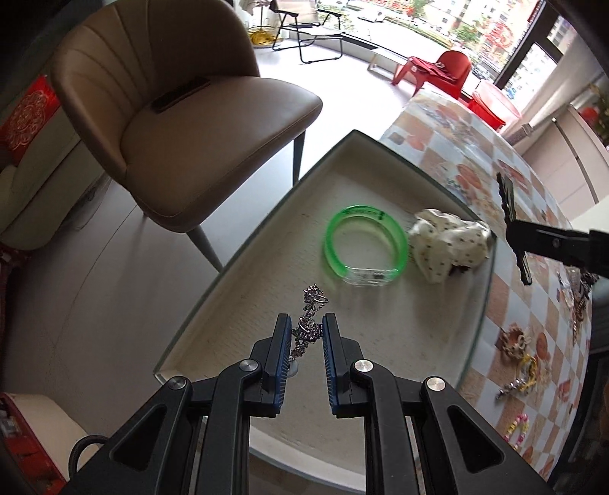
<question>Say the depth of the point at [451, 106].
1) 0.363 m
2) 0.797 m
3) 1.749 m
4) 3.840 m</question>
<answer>1)</answer>
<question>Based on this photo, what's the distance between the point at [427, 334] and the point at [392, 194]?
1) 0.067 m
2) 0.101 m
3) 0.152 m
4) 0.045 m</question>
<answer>3)</answer>
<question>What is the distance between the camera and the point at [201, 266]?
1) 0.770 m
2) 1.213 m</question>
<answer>1)</answer>
